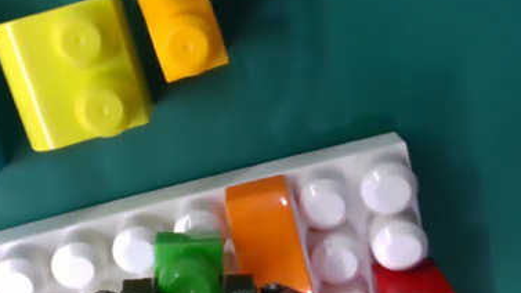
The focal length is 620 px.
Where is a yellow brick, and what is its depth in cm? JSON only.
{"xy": [67, 49], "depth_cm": 27.0}
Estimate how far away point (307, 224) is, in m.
0.320
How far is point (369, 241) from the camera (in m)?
0.324
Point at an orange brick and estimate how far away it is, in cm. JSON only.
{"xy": [271, 260], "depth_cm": 30.8}
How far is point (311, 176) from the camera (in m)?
0.320
